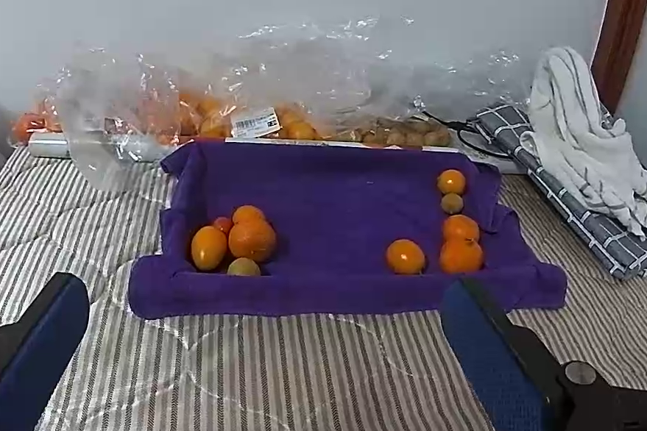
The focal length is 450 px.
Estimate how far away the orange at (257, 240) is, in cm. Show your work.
Real span ≈ 4.1 cm
Endpoints: (227, 240), (275, 240)
Apparent span = 275 - 227 = 48 px
Depth = focal length * real span / apparent span = 450 * 4.1 / 48 = 38.4 cm
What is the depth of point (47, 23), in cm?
56.8
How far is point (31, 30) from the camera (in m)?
0.57
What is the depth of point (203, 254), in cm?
37.2
